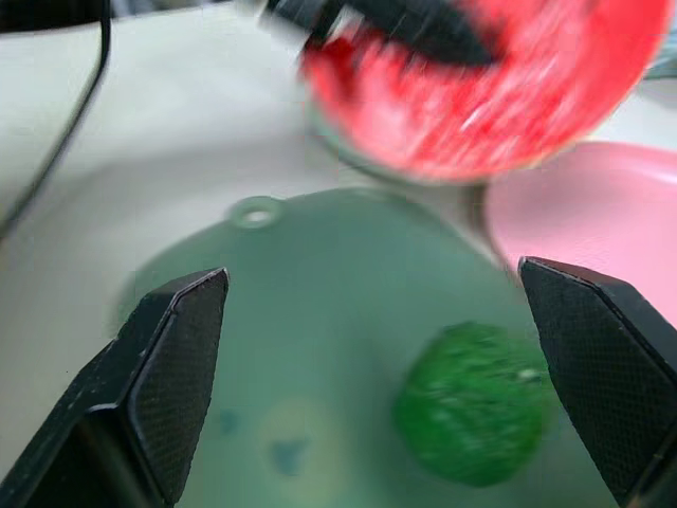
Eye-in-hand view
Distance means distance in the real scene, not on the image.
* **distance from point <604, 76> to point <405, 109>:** 8 cm
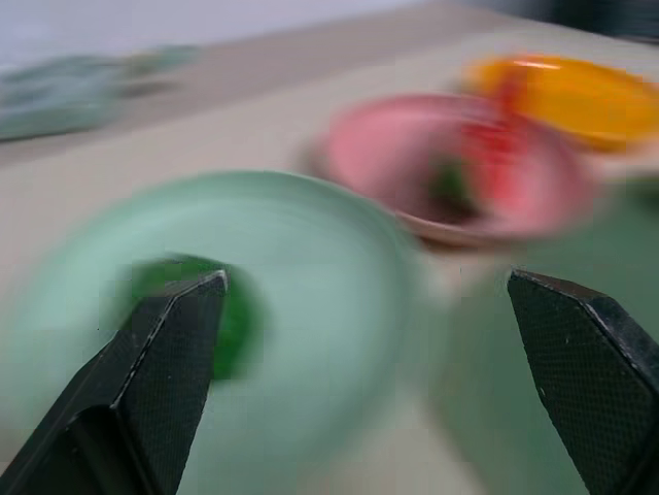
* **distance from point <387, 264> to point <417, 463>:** 10 cm
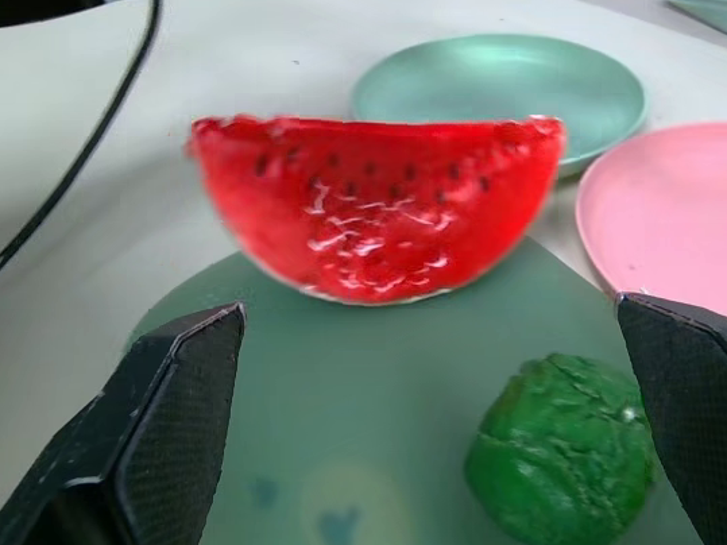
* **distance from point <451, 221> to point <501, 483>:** 11 cm
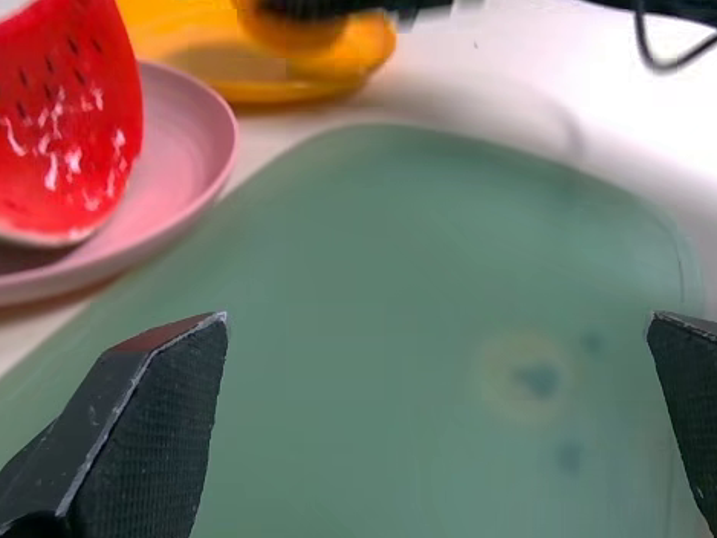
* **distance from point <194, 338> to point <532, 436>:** 14 cm
